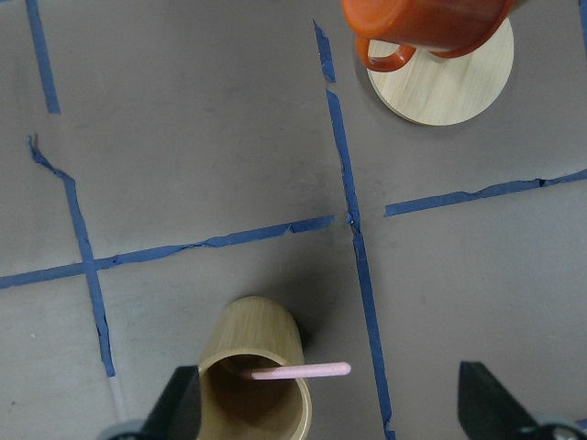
left-right and up-down from the gripper axis to the cup at x=449, y=27 (cm)	7.1 right / 15.6 up
approach-axis distance from fingertips to the cup at x=449, y=27 (cm)	8.3
